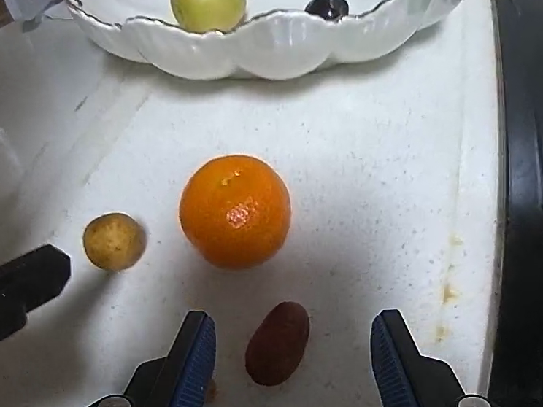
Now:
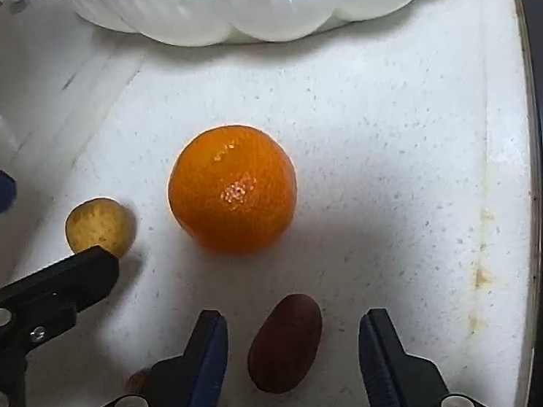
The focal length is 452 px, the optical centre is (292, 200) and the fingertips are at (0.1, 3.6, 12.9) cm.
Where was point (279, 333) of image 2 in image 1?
[273, 334]
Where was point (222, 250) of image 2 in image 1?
[226, 263]
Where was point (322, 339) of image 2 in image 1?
[309, 341]
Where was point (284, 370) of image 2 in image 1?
[276, 366]
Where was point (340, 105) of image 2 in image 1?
[331, 139]
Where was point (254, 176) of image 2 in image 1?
[256, 200]
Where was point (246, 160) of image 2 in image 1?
[249, 185]
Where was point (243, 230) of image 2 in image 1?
[244, 246]
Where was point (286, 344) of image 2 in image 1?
[279, 344]
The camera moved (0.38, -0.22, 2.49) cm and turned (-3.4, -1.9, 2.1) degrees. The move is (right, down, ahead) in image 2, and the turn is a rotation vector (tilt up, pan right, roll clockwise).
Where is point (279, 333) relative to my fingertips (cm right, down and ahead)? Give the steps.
In image 1: (273, 334)
Lens distortion: small
With the camera's turn undone = (273, 334) rotated by (3.4, 1.9, -2.1) degrees = (293, 306)
Parallax in y = 306 - 333 = -27 px
Pixels from centre = 306 - 200 = 106 px
Depth = (focal length * move down - pixels from centre * move ahead) / parallax = (452 * (-0.22) - 106 * 2.49) / (-27) = (-99.44 - 263.94) / (-27) = -363.38 / (-27) = 13.5 cm
Right of the camera ≈ -0.4 cm
Down from the camera ≈ 4.1 cm
From the fingertips = (right, down, depth) - fingertips = (-0.4, 4.1, 13.5) - (0.1, 3.6, 12.9) = (-0.5, 0.5, 0.6) cm
If I closed now, would that point be between the fingertips? yes
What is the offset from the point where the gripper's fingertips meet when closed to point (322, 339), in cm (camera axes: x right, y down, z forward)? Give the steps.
In image 1: (309, 341)
Lens distortion: small
With the camera's turn undone = (309, 341) rotated by (3.4, 1.9, -2.1) degrees = (328, 311)
Parallax in y = 311 - 339 = -28 px
Pixels from centre = 311 - 200 = 111 px
Depth = (focal length * move down - pixels from centre * move ahead) / parallax = (452 * (-0.22) - 111 * 2.49) / (-28) = (-99.44 - 276.39) / (-28) = -375.83 / (-28) = 13.4 cm
Right of the camera ≈ 0.9 cm
Down from the camera ≈ 4.3 cm
From the fingertips = (right, down, depth) - fingertips = (0.9, 4.3, 13.4) - (0.1, 3.6, 12.9) = (0.8, 0.7, 0.5) cm
If I closed now, would that point be between the fingertips? yes
